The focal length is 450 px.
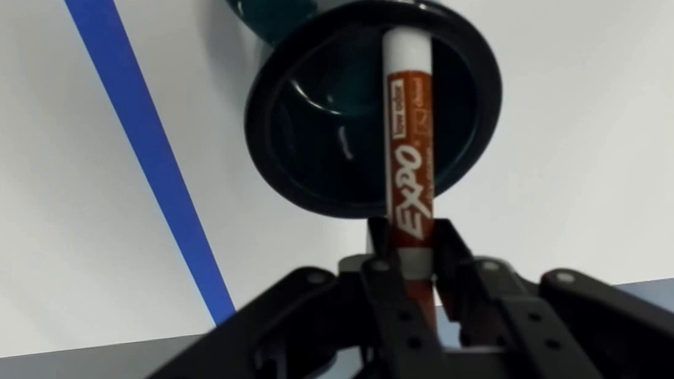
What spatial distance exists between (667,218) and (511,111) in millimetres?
193

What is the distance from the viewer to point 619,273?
1.379 feet

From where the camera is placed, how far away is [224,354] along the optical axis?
0.298ft

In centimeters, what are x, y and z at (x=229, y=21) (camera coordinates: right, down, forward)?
(-5.8, -9.1, 24.2)

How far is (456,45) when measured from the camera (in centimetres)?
16.3

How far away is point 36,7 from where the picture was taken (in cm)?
22.9

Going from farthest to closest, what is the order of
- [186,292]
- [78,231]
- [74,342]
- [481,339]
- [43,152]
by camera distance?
[74,342], [186,292], [78,231], [43,152], [481,339]

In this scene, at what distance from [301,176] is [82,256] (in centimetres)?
24.3

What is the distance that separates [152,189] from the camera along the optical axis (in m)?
0.311

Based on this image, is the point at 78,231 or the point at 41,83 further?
the point at 78,231

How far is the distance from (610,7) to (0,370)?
4.289 ft

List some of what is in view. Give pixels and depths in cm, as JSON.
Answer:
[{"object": "blue tape", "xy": [151, 148], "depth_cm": 28.9}, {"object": "Expo marker", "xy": [409, 161], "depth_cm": 16.6}]

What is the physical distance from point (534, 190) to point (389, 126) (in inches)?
8.49

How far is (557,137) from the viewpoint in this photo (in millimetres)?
310

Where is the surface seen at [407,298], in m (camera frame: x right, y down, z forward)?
(0.017, 0.026, 0.105)

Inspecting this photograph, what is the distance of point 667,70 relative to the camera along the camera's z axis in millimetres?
284

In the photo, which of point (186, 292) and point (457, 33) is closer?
point (457, 33)

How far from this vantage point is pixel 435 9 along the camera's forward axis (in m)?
0.153
